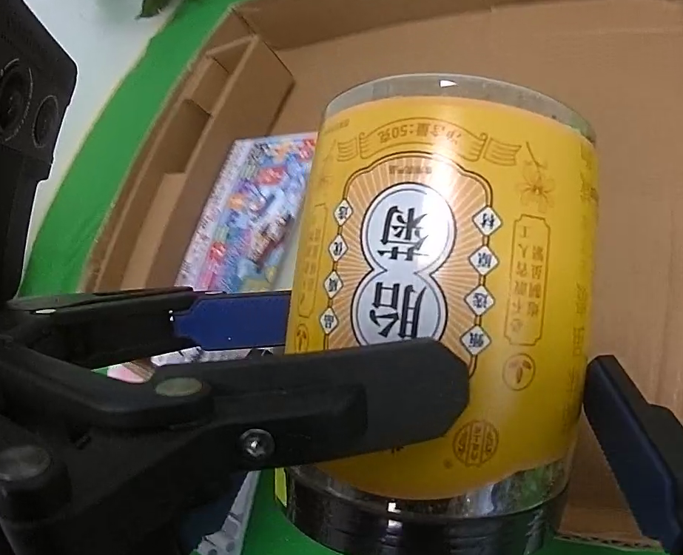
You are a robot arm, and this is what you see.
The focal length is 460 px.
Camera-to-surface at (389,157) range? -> The surface at (389,157) sits about 99 millimeters away.
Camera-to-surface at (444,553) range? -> The surface at (444,553) sits about 87 millimeters away.
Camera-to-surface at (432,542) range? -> The surface at (432,542) sits about 87 millimeters away.
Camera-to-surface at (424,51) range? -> The surface at (424,51) sits about 329 millimeters away.
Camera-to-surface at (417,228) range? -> The surface at (417,228) sits about 94 millimeters away.
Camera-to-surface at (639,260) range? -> The surface at (639,260) sits about 179 millimeters away.
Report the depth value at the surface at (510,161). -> Roughly 92 millimeters from the viewpoint.
